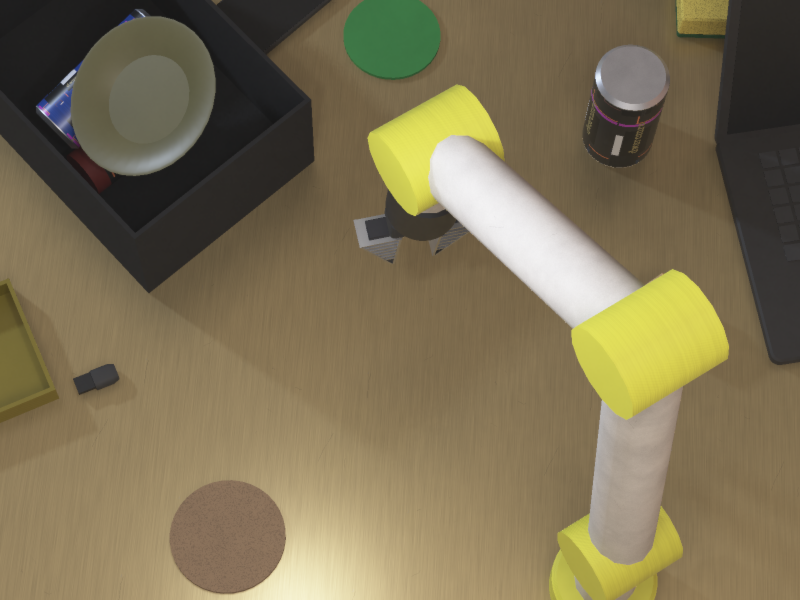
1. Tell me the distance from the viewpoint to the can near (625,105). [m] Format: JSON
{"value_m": 1.74}
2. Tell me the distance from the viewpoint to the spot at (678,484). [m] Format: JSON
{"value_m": 1.73}
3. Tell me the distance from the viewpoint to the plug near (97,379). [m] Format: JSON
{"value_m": 1.74}
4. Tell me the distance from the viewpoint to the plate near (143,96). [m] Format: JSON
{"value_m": 1.75}
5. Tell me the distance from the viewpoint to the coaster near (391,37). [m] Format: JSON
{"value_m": 1.89}
